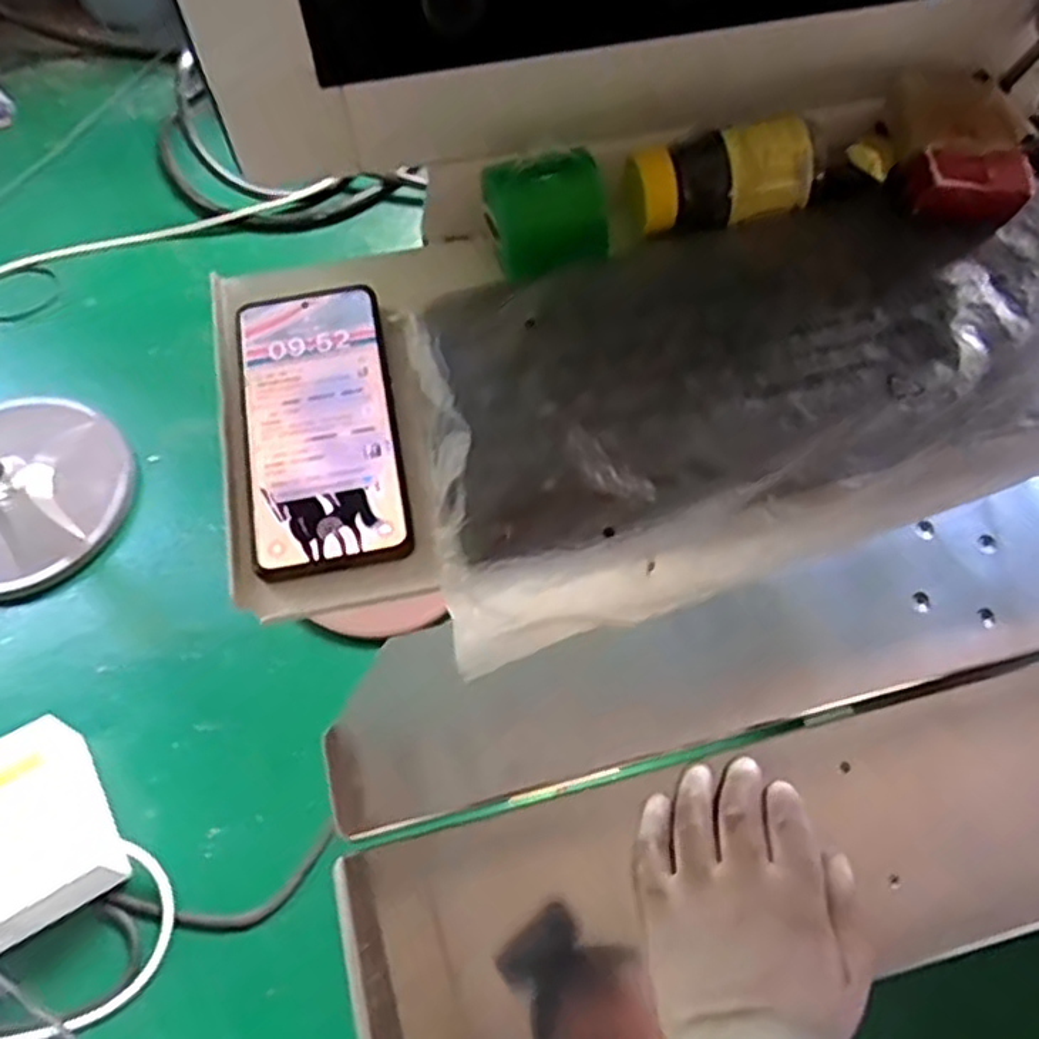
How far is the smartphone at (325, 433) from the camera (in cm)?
43.9
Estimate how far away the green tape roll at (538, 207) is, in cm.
45.2
